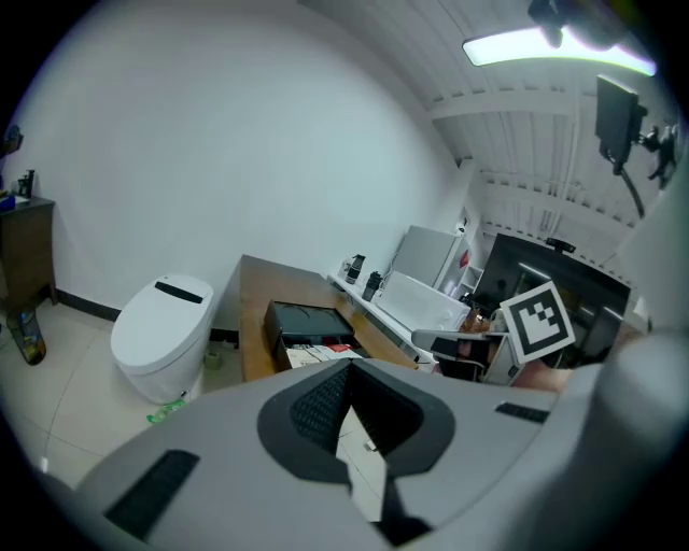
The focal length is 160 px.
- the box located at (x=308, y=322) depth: 44.6 cm.
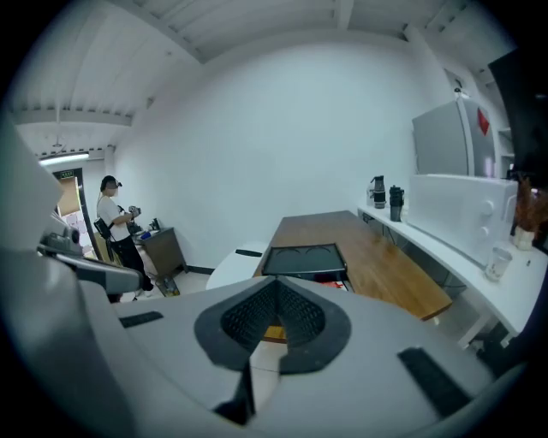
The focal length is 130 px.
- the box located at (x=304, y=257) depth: 39.6 cm.
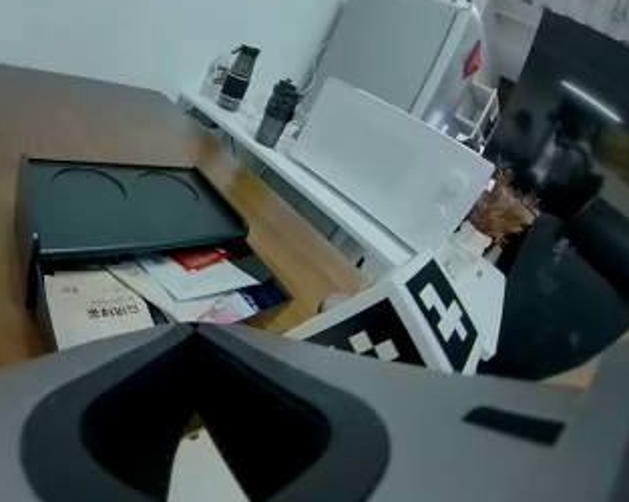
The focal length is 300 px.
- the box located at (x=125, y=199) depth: 27.3 cm.
